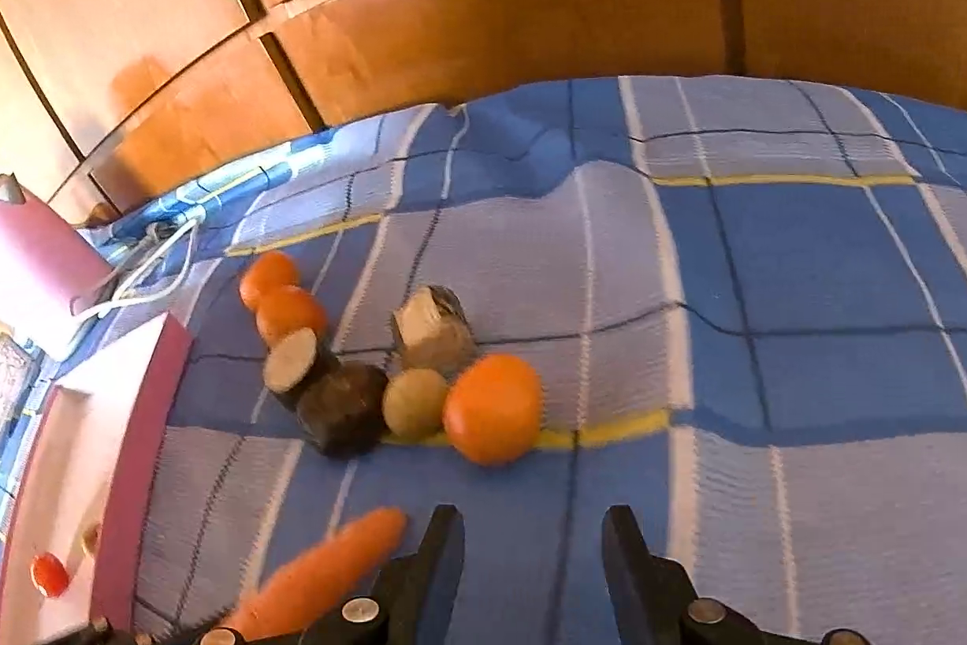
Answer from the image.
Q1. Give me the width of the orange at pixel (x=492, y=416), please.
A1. 3.4 cm.

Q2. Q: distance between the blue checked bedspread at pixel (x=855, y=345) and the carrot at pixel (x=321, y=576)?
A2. 22.2 cm.

